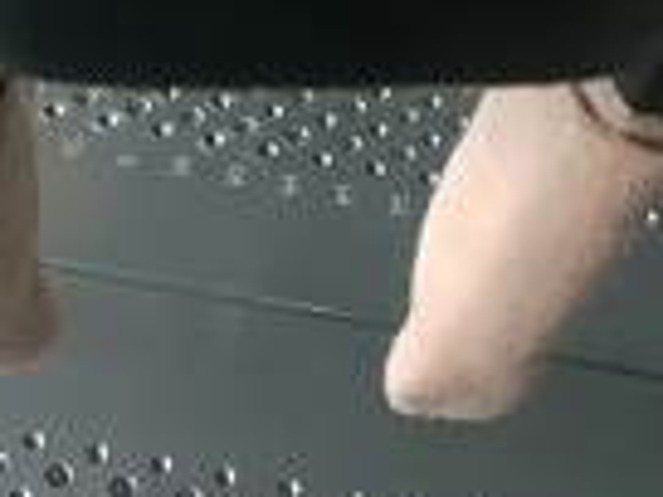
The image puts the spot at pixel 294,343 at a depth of 48.9 cm.
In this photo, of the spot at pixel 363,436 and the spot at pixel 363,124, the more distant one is the spot at pixel 363,124.
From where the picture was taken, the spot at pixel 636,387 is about 50.5 cm away.
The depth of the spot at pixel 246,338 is 48.6 cm.
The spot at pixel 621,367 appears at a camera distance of 51.0 cm.
